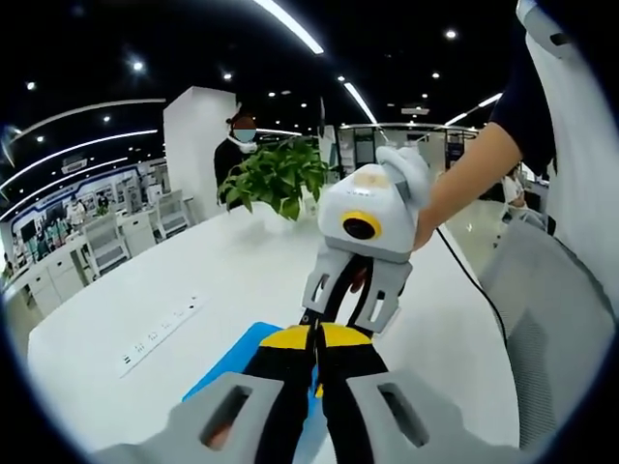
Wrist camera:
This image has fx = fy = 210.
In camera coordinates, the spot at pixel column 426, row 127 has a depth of 4.73 meters.
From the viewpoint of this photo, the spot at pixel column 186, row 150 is 2.54 meters away.
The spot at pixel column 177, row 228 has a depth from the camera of 2.28 meters.
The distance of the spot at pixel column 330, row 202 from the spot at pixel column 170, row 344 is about 0.37 meters.
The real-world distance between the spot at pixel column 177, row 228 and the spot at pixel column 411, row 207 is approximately 2.85 meters.
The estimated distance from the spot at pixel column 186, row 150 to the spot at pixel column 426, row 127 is 5.98 meters.
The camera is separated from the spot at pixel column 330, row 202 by 0.14 meters.
